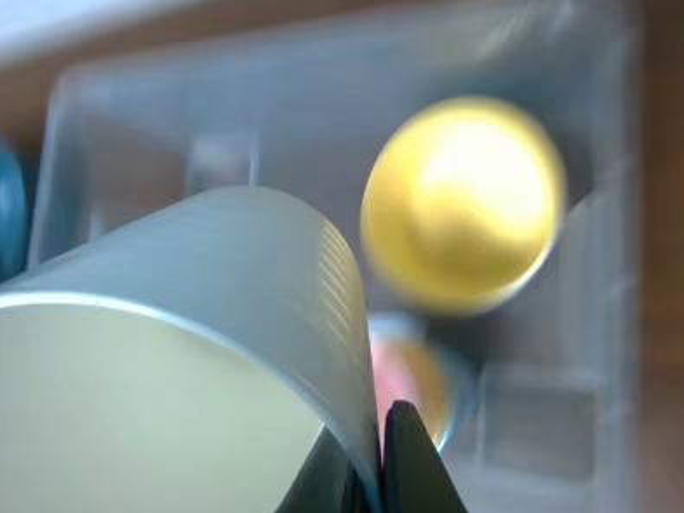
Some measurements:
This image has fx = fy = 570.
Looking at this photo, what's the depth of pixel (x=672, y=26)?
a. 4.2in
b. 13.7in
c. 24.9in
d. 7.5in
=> b.
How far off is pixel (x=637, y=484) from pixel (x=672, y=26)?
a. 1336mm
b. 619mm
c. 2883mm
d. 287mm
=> d.
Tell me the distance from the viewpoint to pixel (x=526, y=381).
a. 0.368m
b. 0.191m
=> a.
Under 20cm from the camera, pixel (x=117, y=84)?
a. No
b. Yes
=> a.
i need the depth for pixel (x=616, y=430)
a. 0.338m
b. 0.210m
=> a.
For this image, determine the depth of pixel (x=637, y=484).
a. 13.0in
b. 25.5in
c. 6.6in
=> a.
